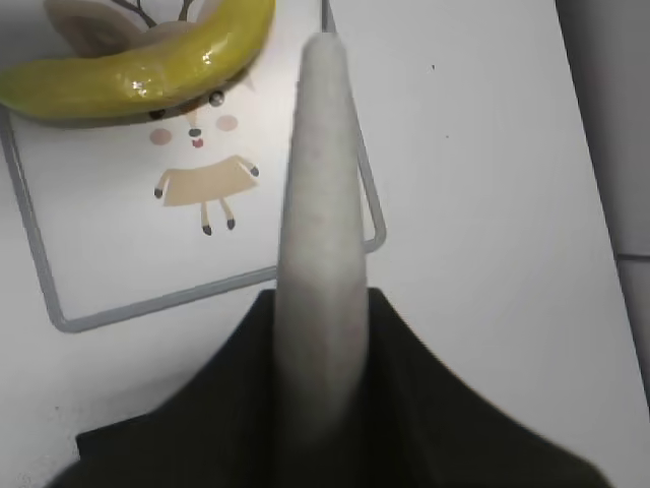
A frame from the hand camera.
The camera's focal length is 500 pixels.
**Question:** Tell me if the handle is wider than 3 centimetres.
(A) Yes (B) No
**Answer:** B

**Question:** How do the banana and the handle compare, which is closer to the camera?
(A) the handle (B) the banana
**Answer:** A

